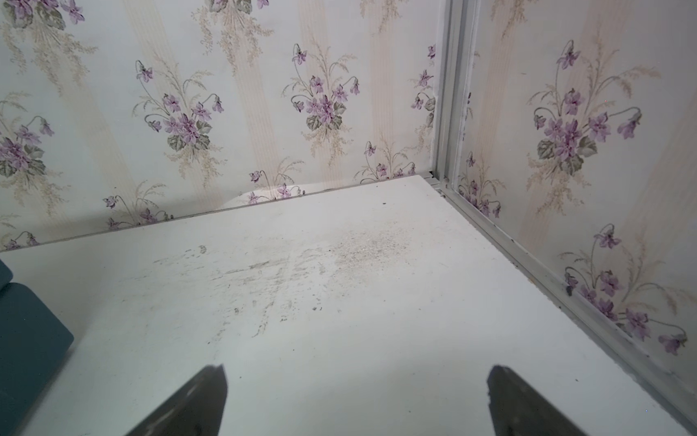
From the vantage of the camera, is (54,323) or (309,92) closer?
(54,323)

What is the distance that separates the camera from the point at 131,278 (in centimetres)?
33.3

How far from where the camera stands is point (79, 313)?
11.41 inches

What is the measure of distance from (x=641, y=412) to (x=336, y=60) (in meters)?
0.492

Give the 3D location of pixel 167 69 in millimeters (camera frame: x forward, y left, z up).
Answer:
(400, 259, 198)

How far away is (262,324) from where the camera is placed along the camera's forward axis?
0.262 meters

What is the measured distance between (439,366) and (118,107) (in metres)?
0.522

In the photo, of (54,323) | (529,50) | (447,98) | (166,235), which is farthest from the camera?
(447,98)

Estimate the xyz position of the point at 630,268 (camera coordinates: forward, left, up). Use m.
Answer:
(0.275, -0.286, -0.048)

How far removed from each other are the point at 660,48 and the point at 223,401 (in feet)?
1.287

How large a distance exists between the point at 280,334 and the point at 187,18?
0.406 meters

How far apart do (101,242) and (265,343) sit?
0.346 metres

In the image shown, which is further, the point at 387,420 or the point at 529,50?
the point at 529,50

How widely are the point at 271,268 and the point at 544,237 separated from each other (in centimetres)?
36.1

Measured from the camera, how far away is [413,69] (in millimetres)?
482

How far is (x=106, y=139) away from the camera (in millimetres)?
423

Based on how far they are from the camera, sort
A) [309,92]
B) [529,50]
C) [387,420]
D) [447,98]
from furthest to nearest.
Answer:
[447,98] → [309,92] → [529,50] → [387,420]

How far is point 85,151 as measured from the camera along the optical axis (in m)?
0.424

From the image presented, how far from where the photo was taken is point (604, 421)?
6.90 inches

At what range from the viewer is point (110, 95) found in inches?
15.68

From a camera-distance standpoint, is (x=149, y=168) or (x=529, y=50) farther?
(x=149, y=168)

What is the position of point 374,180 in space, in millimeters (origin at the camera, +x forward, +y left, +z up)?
(548, -53, 69)

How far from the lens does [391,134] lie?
519mm
